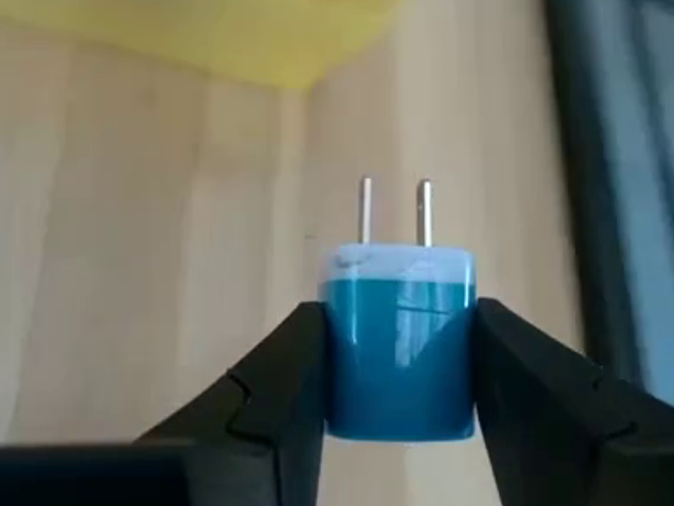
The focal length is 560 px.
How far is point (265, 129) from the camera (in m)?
0.24
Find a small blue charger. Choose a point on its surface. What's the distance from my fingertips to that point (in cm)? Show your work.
Where the fingertips would meet: pixel (406, 328), depth ≈ 10.9 cm
Small blue charger: pixel (397, 288), depth ≈ 9.7 cm
Ahead = object depth − fingertip depth = 9.7 − 10.9 = -1.2 cm
Right of the fingertips ≈ -0.3 cm
Down from the fingertips ≈ -0.9 cm
Total distance = √(ahead² + right² + down²) = √((-1.2)² + (-0.3)² + (-0.9)²) = 1.5 cm
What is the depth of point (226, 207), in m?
0.23
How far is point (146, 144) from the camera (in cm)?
22.1
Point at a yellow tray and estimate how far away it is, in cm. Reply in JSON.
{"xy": [259, 11], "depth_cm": 19.8}
